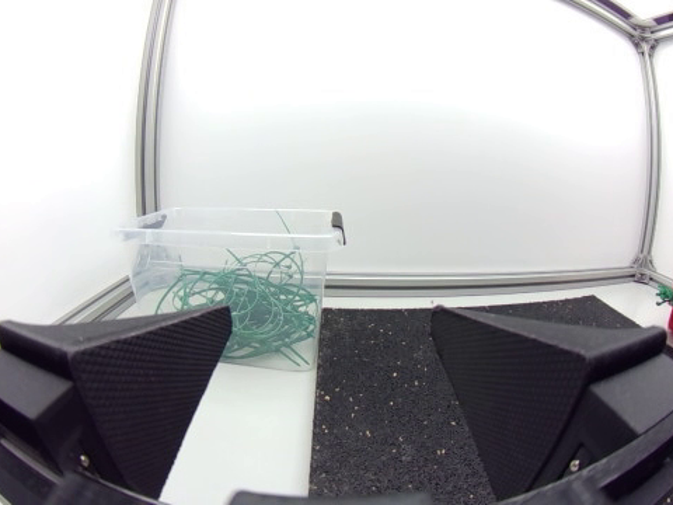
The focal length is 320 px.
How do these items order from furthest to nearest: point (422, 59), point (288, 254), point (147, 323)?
point (422, 59) → point (288, 254) → point (147, 323)

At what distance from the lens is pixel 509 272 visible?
644 millimetres

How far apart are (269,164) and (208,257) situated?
321 millimetres

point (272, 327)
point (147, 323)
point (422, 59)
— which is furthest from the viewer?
point (422, 59)

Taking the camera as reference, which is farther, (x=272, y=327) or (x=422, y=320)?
(x=422, y=320)

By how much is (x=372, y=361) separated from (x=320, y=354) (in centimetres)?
6.6

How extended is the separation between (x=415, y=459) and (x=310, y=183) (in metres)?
0.500

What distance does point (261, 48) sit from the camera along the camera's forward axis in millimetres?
522

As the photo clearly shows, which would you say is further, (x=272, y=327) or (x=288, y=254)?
(x=272, y=327)

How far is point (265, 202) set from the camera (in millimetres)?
608

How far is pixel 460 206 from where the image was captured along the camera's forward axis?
615mm

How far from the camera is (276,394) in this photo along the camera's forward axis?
1.072 ft

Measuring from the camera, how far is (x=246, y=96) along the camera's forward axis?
1.802ft

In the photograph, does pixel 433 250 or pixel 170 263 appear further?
pixel 433 250

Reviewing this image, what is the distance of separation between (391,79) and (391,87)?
1.8 cm

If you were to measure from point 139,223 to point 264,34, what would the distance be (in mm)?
437

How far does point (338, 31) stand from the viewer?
515 mm

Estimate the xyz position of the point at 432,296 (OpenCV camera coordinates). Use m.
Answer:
(0.190, 0.089, 0.607)

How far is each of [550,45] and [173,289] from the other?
899 mm

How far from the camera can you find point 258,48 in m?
0.522

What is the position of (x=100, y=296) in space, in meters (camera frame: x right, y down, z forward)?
(-0.396, 0.083, 0.426)

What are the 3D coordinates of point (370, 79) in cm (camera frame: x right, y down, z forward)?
(6.8, -33.1, 54.4)

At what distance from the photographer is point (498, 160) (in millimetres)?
589
